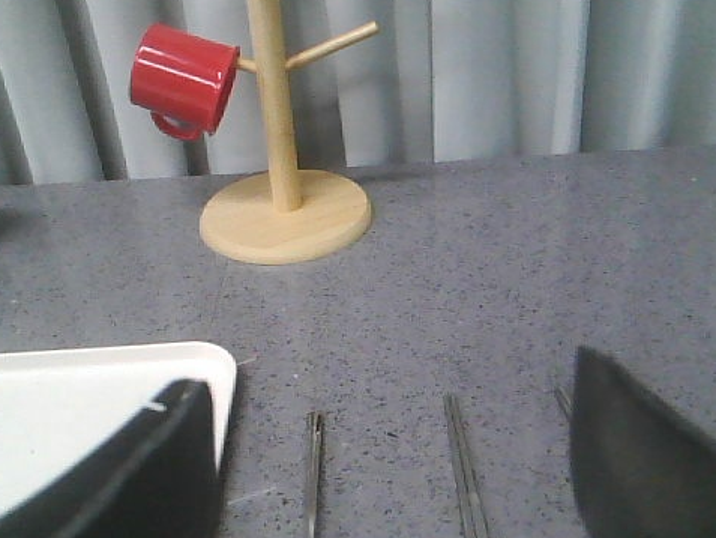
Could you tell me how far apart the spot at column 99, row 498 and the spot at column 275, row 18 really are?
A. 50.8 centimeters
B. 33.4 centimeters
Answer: A
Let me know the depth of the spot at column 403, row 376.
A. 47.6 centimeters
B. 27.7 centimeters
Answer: A
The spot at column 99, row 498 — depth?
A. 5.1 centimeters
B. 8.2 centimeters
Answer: B
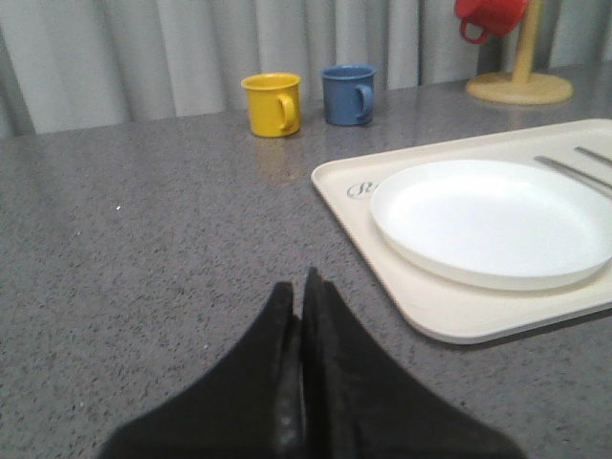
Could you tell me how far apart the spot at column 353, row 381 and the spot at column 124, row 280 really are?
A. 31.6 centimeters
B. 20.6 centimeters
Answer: A
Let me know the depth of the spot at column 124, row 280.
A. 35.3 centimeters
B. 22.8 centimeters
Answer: A
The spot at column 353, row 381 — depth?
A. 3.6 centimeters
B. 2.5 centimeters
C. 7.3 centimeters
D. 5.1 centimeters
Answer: C
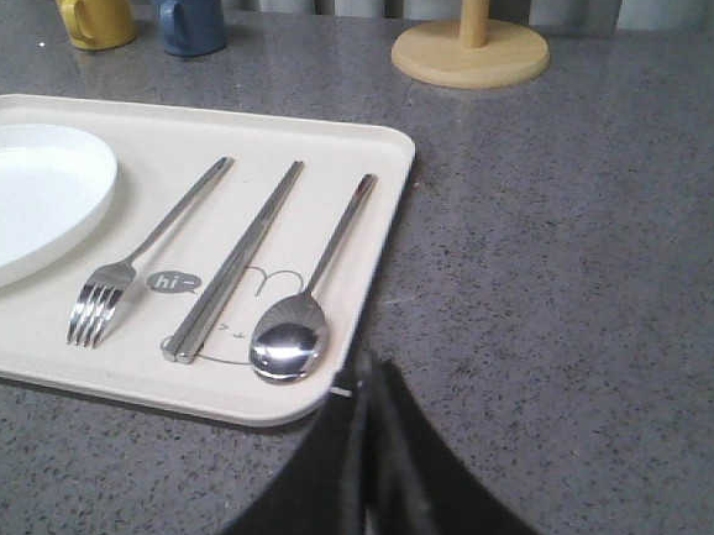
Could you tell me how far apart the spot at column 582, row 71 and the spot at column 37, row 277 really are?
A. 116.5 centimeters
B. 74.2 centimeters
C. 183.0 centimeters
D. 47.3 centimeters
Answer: D
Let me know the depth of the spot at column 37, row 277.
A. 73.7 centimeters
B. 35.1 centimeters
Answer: B
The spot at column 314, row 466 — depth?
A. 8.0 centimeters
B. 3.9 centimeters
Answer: A
